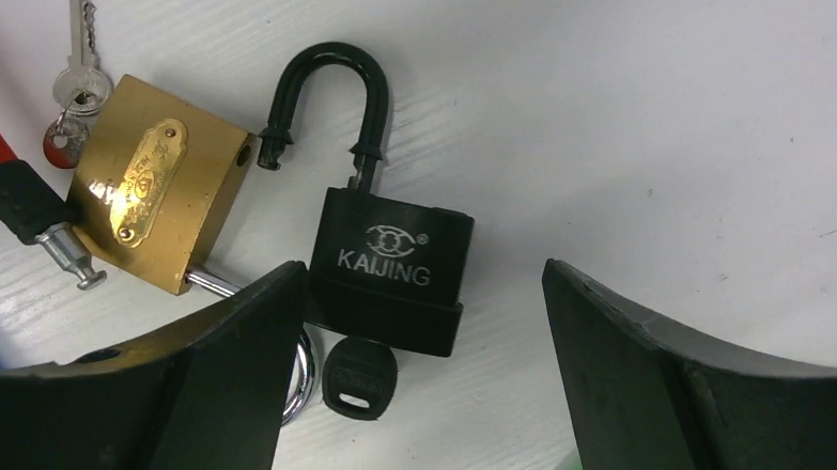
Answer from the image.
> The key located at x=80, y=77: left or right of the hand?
Left
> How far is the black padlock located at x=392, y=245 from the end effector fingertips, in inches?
Around 0.5 in
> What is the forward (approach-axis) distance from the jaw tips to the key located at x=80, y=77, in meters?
Around 0.069 m
